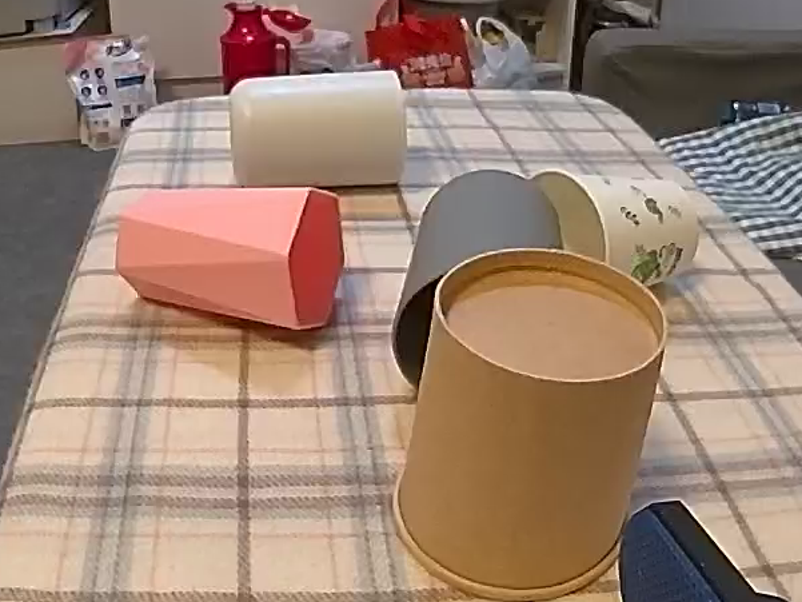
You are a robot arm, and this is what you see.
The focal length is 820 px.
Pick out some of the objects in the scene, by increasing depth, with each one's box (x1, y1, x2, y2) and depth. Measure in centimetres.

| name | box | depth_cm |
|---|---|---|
| brown cardboard cup | [395, 250, 667, 599] | 21.5 |
| white patterned paper cup | [534, 170, 702, 287] | 35.9 |
| white cylinder container | [230, 71, 407, 188] | 47.4 |

